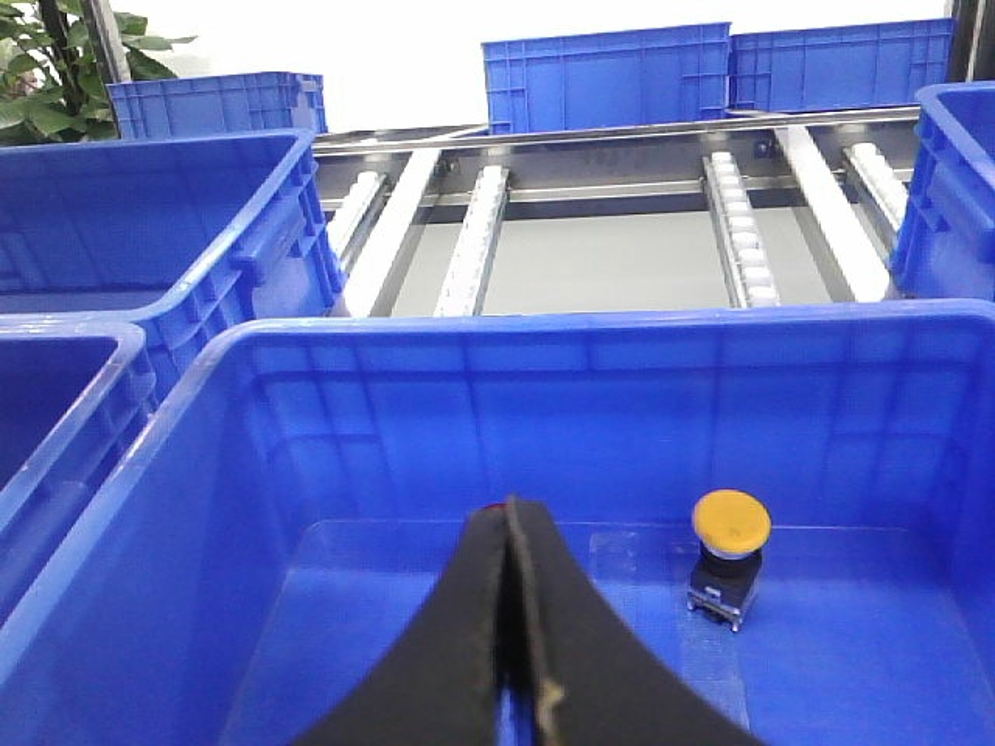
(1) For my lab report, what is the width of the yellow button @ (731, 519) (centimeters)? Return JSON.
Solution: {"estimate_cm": 3.8}
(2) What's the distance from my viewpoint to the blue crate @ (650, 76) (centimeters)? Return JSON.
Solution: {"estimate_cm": 135.6}
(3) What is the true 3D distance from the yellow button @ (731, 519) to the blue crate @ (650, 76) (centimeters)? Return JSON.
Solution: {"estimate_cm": 112.7}
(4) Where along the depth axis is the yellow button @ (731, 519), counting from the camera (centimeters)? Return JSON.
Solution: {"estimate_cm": 40.0}
